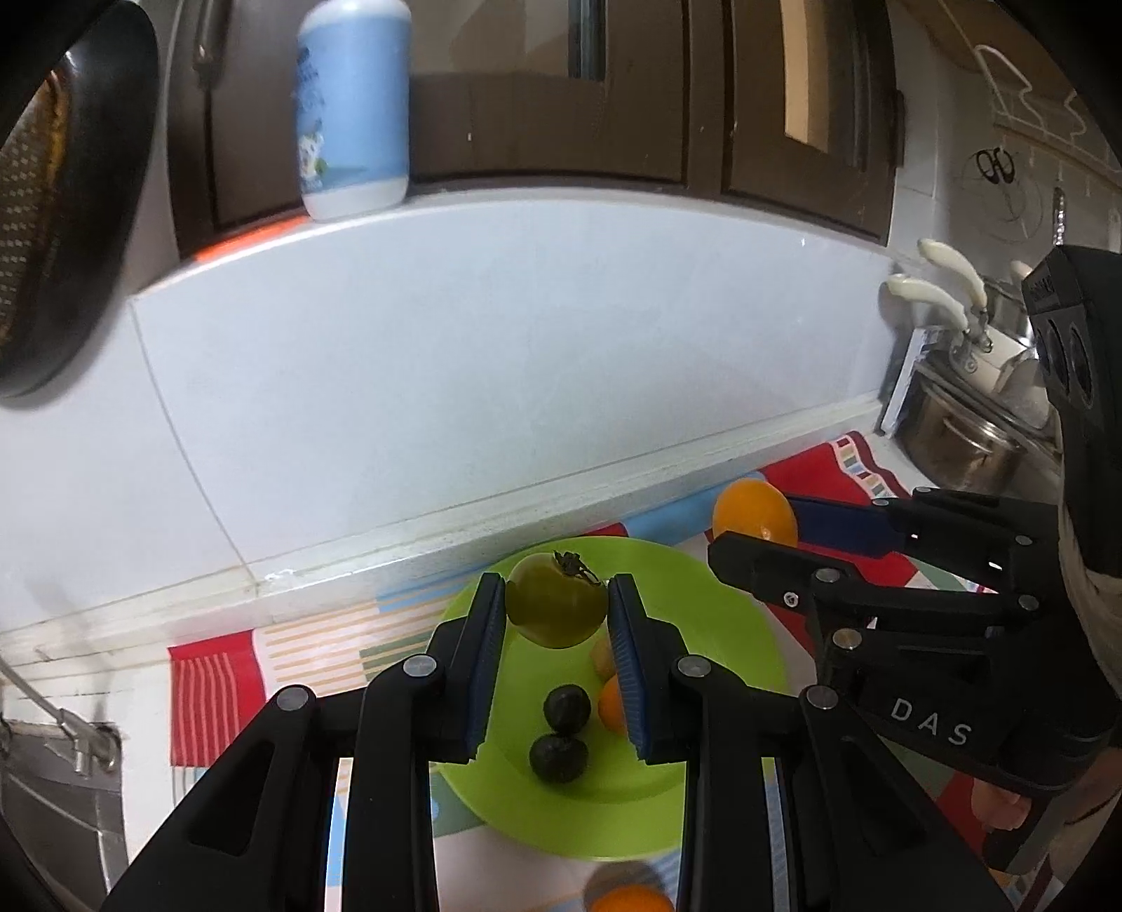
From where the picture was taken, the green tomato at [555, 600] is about 0.10 meters away.
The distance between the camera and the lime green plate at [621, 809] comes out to 0.17 meters.
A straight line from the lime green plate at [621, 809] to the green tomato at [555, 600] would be 0.16 meters long.
